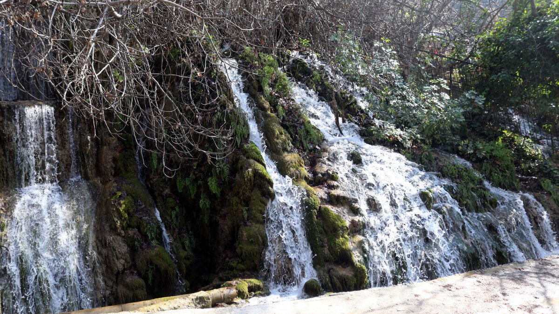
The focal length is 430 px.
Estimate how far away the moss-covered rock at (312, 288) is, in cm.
652.0
